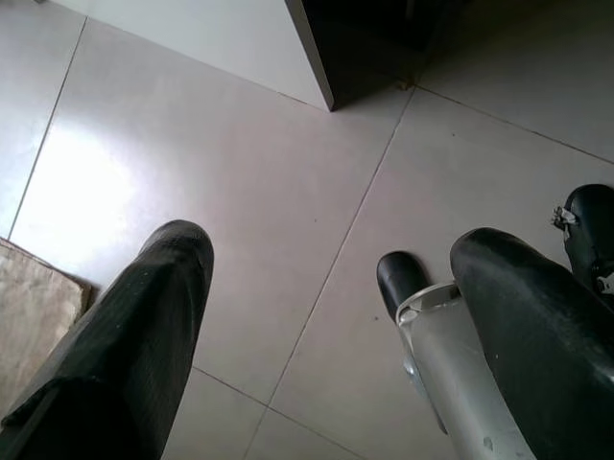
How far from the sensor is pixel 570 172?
577 mm

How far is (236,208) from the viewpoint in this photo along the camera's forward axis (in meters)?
0.664

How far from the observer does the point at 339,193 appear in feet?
2.093

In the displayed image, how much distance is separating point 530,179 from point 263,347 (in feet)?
1.653

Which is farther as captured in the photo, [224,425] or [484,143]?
[224,425]

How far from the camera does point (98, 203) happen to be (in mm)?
702

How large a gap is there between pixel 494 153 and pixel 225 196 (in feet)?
1.427

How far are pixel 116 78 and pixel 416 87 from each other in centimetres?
51.4

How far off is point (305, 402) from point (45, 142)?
66.1 cm

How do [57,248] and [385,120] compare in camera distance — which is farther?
[57,248]

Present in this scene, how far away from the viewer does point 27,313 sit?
72.8 centimetres

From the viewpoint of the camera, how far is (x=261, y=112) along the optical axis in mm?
648

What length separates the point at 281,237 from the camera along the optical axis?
0.656 meters

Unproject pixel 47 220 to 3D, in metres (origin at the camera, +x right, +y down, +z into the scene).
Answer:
(-0.484, -0.016, 0.720)

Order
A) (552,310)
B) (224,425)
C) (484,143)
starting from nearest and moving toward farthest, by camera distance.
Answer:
(552,310)
(484,143)
(224,425)

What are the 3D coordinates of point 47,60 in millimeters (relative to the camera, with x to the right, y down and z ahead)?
(-475, -306, 706)

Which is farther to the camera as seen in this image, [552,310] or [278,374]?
[278,374]

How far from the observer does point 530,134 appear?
587mm

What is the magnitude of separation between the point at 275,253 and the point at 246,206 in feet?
0.308

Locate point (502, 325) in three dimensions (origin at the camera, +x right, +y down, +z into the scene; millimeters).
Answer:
(39, 20, 79)

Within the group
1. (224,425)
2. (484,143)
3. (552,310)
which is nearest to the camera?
(552,310)

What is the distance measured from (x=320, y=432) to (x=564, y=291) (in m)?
0.684

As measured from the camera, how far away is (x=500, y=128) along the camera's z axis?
59.4 cm
